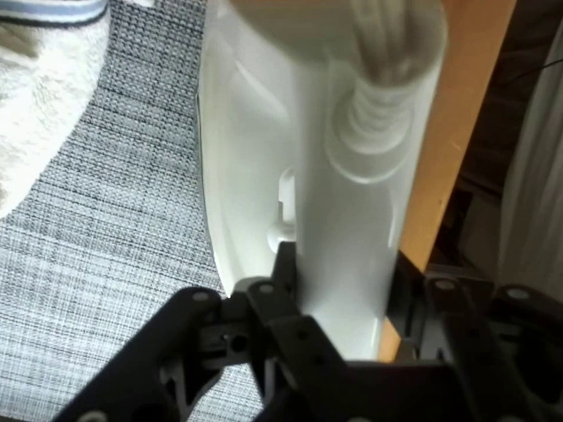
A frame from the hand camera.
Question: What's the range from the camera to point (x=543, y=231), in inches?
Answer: 20.3

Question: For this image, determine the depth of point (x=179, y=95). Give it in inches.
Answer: 9.7

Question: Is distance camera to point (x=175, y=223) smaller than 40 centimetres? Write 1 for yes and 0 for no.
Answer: 1

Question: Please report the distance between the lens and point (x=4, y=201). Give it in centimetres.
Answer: 23.8

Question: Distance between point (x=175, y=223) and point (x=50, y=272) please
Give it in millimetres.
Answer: 95

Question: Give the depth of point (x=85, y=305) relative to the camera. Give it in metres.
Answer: 0.297

